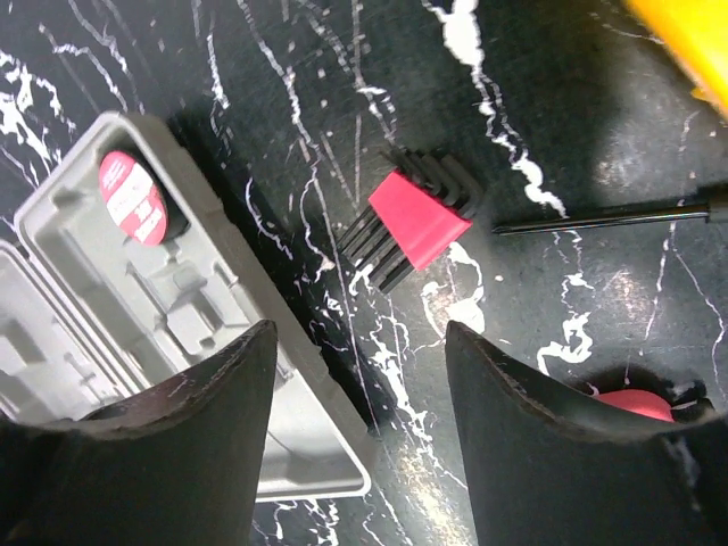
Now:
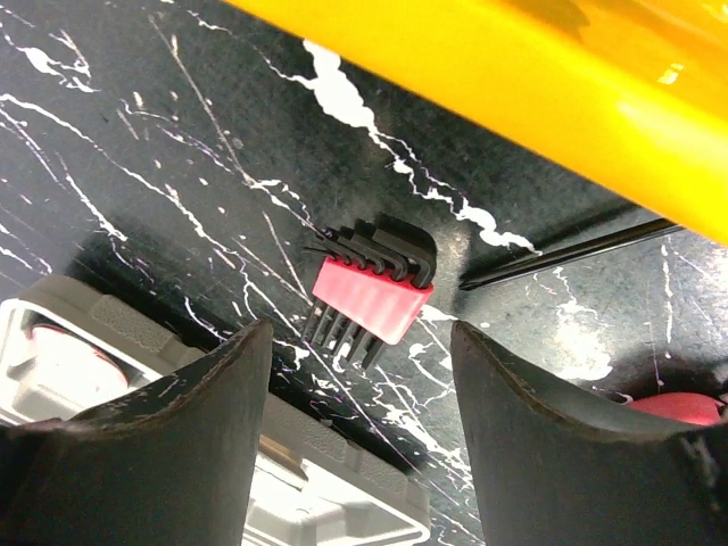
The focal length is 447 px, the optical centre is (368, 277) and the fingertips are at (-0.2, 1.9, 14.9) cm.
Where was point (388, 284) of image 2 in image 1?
[436, 208]
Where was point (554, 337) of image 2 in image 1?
[552, 307]
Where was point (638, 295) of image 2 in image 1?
[633, 283]
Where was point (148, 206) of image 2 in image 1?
[262, 82]
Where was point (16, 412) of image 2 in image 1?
[38, 247]
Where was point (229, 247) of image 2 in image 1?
[313, 140]
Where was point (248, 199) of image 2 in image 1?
[350, 100]
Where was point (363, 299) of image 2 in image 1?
[409, 217]
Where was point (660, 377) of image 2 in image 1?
[628, 374]
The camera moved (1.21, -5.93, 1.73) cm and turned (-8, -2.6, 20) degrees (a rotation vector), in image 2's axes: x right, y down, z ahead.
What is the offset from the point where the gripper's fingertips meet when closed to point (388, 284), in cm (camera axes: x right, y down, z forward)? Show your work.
Same point in image 1: (436, 208)
Lens distortion: small
With the camera's turn undone = (436, 208) rotated by (8, 2.6, -20) degrees = (419, 119)
Shift in y = 119 − 284 = -165 px
Pixels from centre = 119 − 277 = -158 px
Depth = (focal length × move down − pixels from centre × move ahead) / shift = (447 × (-5.93) − (-158) × 1.73) / (-165) = (-2650.71 − (-273.34)) / (-165) = -2377.37 / (-165) = 14.4 cm
Right of the camera = (x − centre x) × depth / focal length = (388 − 368) × 14.4 / 447 = 0.6 cm
Down from the camera = (y − centre y) × depth / focal length = (284 − 277) × 14.4 / 447 = 0.2 cm
Offset = (right, down, depth) − fingertips = (0.6, 0.2, 14.4) − (-0.2, 1.9, 14.9) = (0.8, -1.7, -0.5) cm
Would closing now pinch that exact spot? maybe
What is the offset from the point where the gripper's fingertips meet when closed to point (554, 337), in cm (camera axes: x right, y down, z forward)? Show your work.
Same point in image 1: (552, 307)
Lens distortion: small
With the camera's turn undone = (552, 307) rotated by (8, 2.6, -20) degrees = (566, 175)
Shift in y = 175 − 337 = -162 px
Pixels from centre = 175 − 277 = -102 px
Depth = (focal length × move down − pixels from centre × move ahead) / shift = (447 × (-5.93) − (-102) × 1.73) / (-162) = (-2650.71 − (-176.46)) / (-162) = -2474.25 / (-162) = 15.3 cm
Right of the camera = (x − centre x) × depth / focal length = (554 − 368) × 15.3 / 447 = 6.4 cm
Down from the camera = (y − centre y) × depth / focal length = (337 − 277) × 15.3 / 447 = 2.1 cm
Offset = (right, down, depth) − fingertips = (6.4, 2.1, 15.3) − (-0.2, 1.9, 14.9) = (6.6, 0.2, 0.4) cm
Would closing now pinch that exact spot? no
